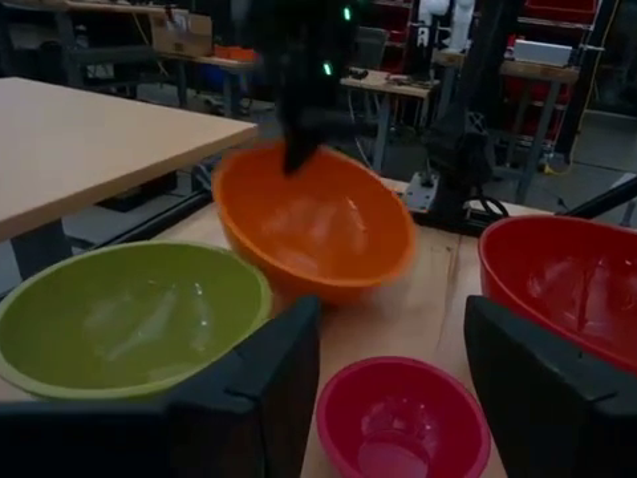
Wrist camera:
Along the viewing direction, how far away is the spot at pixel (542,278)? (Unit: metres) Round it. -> 0.45m
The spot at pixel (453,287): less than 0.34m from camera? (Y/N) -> N
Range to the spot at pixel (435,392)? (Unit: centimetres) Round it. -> 32cm
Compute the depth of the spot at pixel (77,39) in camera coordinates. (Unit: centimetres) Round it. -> 338cm
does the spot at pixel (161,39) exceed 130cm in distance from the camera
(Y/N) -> Y
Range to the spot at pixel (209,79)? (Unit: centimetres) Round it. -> 351cm
